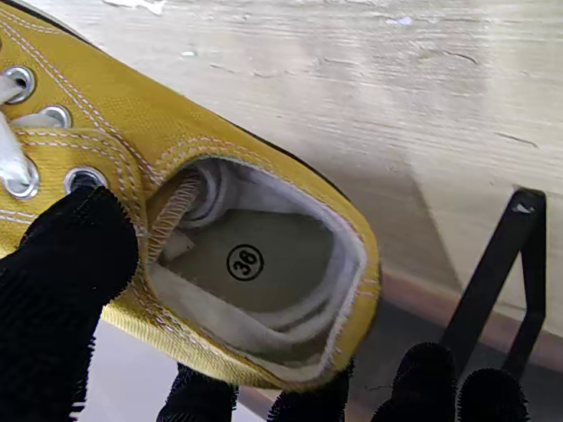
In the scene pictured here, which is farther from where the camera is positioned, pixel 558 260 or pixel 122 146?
pixel 558 260

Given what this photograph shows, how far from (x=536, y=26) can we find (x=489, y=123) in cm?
5.8

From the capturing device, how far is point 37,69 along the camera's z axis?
0.394 ft

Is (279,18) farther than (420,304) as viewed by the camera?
No

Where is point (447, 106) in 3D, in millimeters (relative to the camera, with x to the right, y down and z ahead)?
(78, -48, 203)

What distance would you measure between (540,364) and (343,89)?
31.7 centimetres

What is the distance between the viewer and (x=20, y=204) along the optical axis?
0.367ft

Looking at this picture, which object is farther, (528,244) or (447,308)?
(447,308)

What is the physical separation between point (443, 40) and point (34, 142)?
0.152 m

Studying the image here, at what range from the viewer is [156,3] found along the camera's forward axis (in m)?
0.263

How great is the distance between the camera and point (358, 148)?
0.285 m

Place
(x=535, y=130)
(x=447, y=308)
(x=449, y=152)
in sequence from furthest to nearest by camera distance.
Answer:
(x=447, y=308)
(x=449, y=152)
(x=535, y=130)

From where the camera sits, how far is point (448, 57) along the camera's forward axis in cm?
17.8

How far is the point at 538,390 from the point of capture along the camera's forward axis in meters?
0.368

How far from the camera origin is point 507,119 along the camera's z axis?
189 mm

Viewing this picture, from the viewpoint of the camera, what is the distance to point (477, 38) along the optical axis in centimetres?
16.2

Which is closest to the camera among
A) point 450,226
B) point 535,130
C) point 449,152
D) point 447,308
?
point 535,130

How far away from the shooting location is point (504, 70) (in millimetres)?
168

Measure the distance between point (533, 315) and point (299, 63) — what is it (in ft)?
0.911

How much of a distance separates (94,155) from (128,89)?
0.022 meters

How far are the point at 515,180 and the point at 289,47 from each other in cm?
13.8

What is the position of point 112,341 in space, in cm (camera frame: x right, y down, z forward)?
(-24.0, 18.6, 57.7)

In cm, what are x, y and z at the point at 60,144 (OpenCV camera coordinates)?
(-6.1, -1.8, 11.2)
